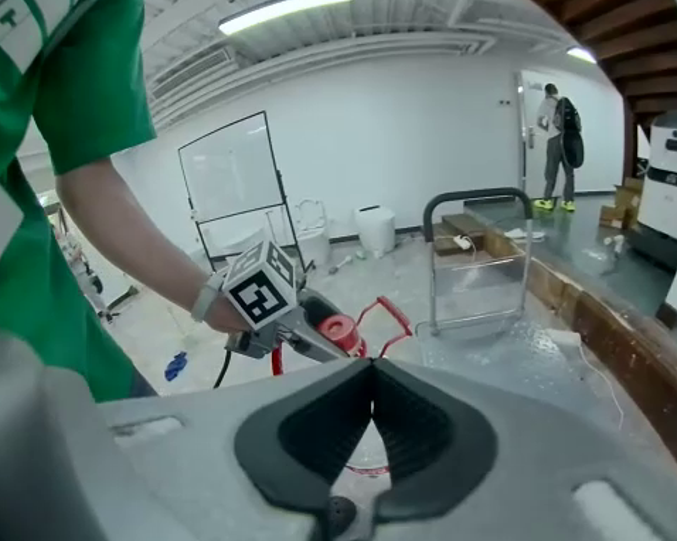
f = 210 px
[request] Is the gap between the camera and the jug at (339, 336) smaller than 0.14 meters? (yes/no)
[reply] no
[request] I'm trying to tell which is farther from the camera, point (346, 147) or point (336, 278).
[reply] point (346, 147)
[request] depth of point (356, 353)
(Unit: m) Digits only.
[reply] 0.33
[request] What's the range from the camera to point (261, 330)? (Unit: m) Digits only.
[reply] 0.27
